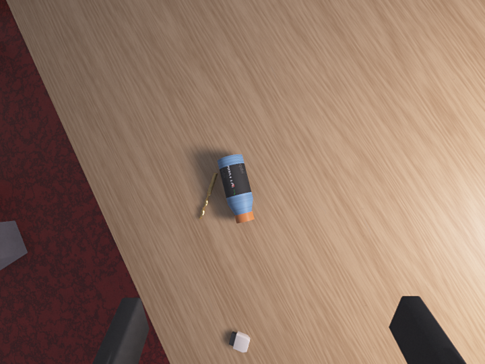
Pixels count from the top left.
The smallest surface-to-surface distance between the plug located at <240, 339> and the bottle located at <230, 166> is 183 mm.
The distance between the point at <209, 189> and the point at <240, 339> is 253 mm.
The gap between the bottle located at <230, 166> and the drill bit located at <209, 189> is 15 mm.
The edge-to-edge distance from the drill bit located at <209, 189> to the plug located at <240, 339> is 195 mm.
